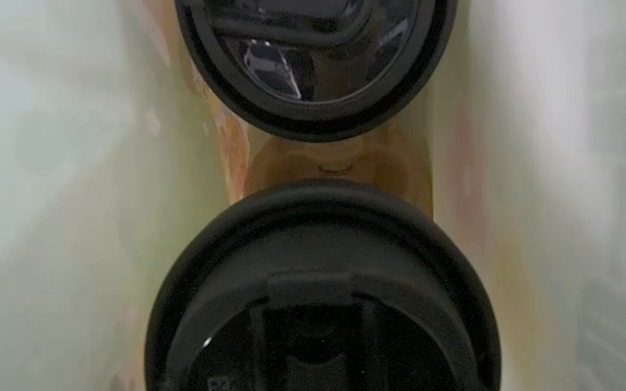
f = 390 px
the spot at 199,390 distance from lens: 8 centimeters
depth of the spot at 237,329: 8 centimeters
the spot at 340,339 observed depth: 8 centimeters
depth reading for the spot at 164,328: 9 centimeters
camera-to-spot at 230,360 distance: 8 centimeters
